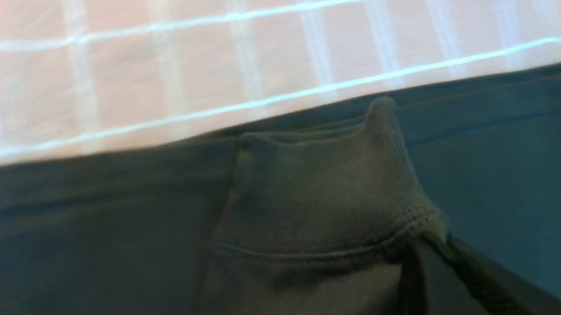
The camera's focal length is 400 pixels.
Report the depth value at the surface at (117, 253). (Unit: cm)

19.2 centimetres.

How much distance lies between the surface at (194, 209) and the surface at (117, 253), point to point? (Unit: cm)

4.1 centimetres.

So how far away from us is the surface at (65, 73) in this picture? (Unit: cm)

20.6 centimetres.

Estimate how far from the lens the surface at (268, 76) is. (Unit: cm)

22.7 centimetres.

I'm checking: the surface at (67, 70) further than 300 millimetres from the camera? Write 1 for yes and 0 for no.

0

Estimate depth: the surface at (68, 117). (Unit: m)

0.201 metres.

